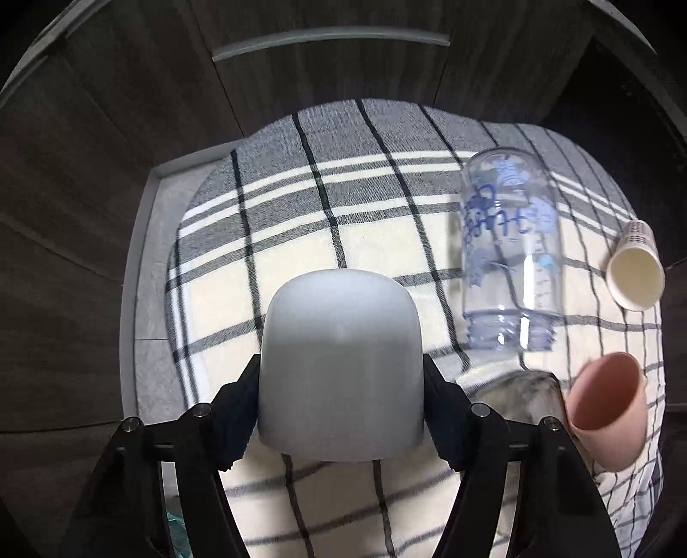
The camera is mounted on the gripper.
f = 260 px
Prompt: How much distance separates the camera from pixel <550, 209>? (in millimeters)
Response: 108 mm.

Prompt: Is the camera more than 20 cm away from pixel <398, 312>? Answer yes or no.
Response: No.

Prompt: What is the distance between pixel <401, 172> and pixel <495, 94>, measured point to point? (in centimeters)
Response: 75 cm.

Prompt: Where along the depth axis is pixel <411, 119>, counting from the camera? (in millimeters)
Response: 212 mm.

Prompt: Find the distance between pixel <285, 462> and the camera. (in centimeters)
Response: 14 cm.

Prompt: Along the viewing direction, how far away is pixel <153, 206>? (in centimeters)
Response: 76 cm.

